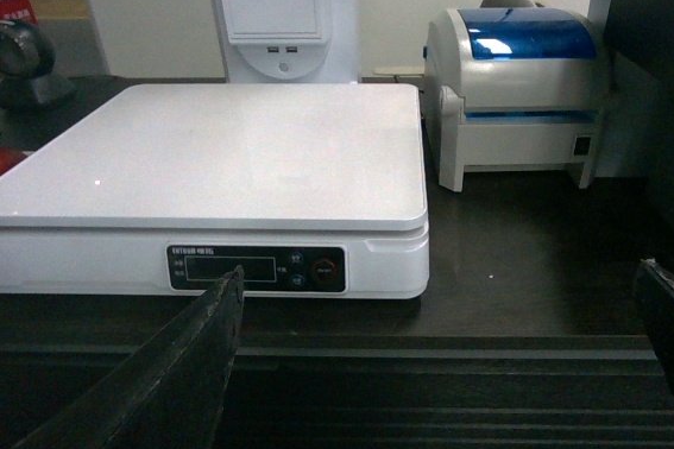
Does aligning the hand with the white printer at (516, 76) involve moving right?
yes
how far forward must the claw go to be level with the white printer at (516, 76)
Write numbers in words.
thirty-eight centimetres
